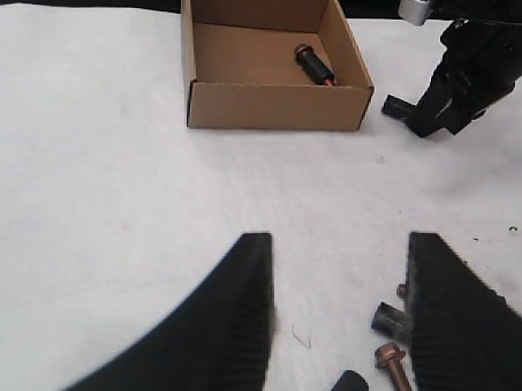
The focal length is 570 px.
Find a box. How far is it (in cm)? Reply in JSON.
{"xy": [243, 75], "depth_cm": 52.3}
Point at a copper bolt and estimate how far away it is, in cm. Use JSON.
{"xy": [388, 356], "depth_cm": 34.6}
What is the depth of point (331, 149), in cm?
48.3
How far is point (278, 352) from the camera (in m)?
0.34
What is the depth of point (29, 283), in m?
0.34
